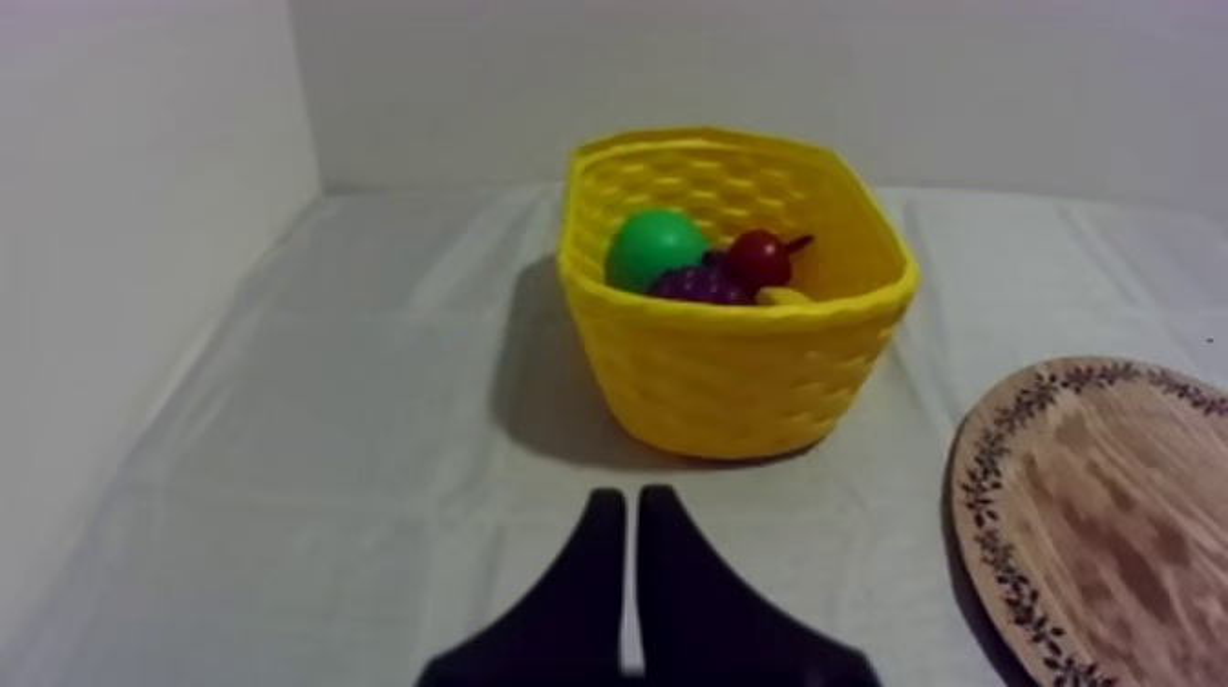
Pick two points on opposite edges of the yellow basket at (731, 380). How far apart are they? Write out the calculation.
Real span ≈ 16.9 cm
Edges: (559, 272), (897, 320)
Span in the image = √((897 − 559)² + (320 − 272)²) = 341 px
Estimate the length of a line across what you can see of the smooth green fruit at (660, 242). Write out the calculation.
Real span ≈ 6.7 cm
Edges: (608, 269), (694, 225)
Span in the image = √((694 − 608)² + (269 − 225)²) = 97 px
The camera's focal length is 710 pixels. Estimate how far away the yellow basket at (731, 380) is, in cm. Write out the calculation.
Distance = focal length × real span ÷ span in the image = 710 × 16.9 ÷ 341 = 35.2 cm
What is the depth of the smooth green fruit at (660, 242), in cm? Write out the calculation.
Distance = focal length × real span ÷ span in the image = 710 × 6.7 ÷ 97 = 49.0 cm
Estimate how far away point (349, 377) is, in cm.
47.0
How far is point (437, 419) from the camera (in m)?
0.43
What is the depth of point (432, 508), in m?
0.37
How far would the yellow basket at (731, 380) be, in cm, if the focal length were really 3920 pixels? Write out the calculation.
Distance = focal length × real span ÷ span in the image = 3920 × 16.9 ÷ 341 = 194.3 cm
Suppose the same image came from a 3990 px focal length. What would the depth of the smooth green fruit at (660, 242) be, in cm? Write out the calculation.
Distance = focal length × real span ÷ span in the image = 3990 × 6.7 ÷ 97 = 275.6 cm
